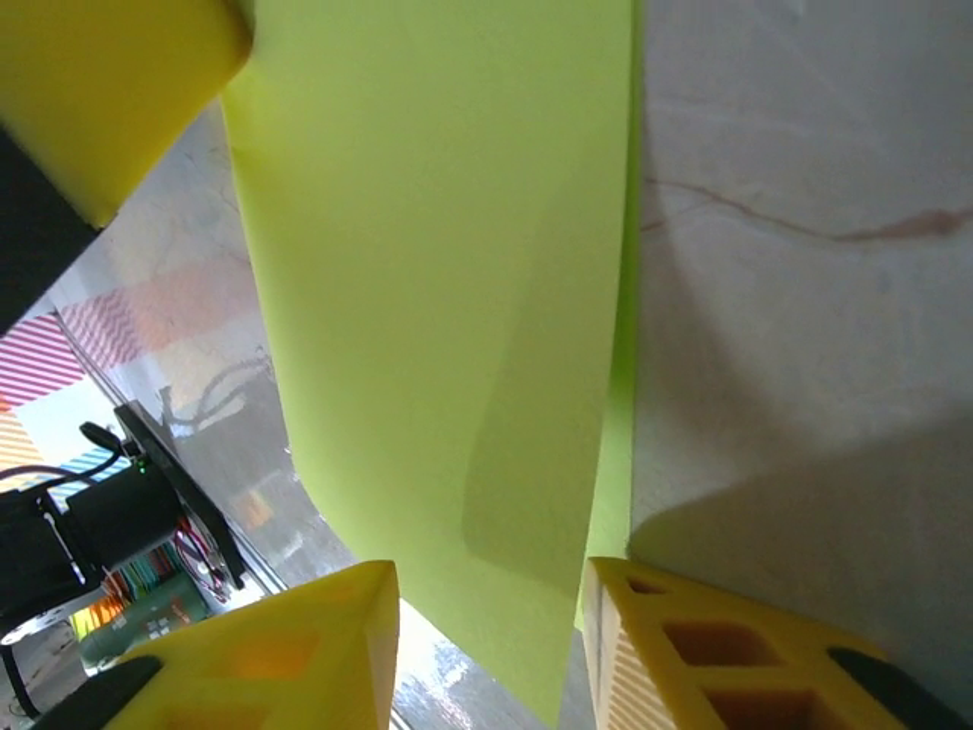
Query: Say the move that gets the fingers lined up with the paper at column 431, row 151. Give it in cm. Reply in plain English.
Result: 0.8 centimetres to the left and 6.3 centimetres up to line up with the paper at column 431, row 151.
Query: Please estimate how far the paper at column 431, row 151 lies ahead of the gripper tips along its pointing axis. Give it in cm. Answer in a sentence.
Result: The paper at column 431, row 151 is 1.6 centimetres ahead.
